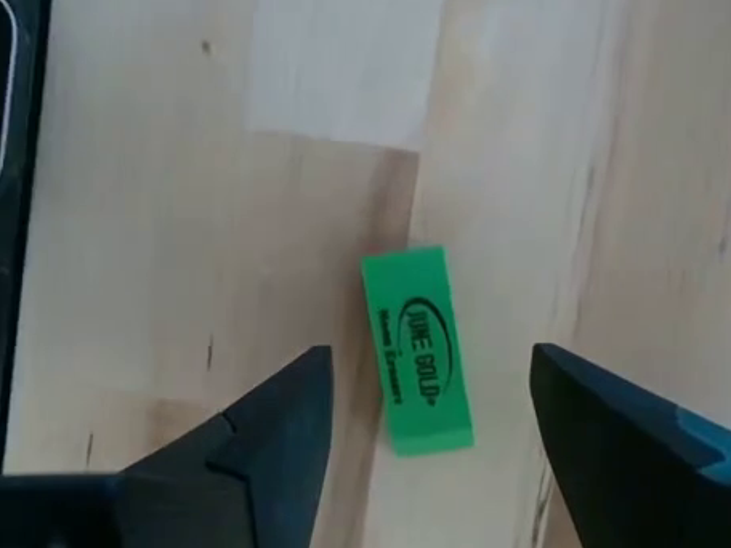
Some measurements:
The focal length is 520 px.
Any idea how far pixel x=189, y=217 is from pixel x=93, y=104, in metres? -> Roughly 0.036 metres.
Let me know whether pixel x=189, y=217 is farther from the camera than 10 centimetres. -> Yes
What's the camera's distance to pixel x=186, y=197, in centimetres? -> Looks like 12.8 centimetres.
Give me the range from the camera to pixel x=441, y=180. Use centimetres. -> Roughly 12.1 centimetres.
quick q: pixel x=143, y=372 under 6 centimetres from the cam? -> No
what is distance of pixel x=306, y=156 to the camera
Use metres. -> It's 0.124 metres away.
